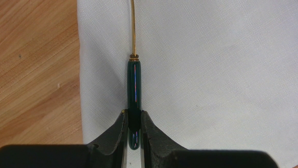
> How far do the arm's fingertips sit from the single fork seen at column 134, row 87 (cm)?
2.7 centimeters
